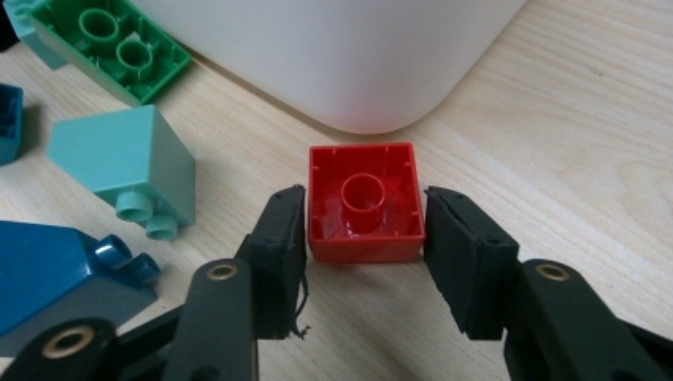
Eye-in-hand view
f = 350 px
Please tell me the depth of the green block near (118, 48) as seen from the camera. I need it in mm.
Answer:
Around 139 millimeters.
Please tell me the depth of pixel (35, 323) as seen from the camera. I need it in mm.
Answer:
Around 81 millimeters.
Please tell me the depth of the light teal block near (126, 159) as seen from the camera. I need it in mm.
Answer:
Around 98 millimeters.
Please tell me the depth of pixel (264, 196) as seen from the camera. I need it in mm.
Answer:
Around 125 millimeters.
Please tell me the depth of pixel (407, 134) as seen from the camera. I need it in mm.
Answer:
Around 136 millimeters.
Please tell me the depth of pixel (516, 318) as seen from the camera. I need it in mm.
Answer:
Around 65 millimeters.
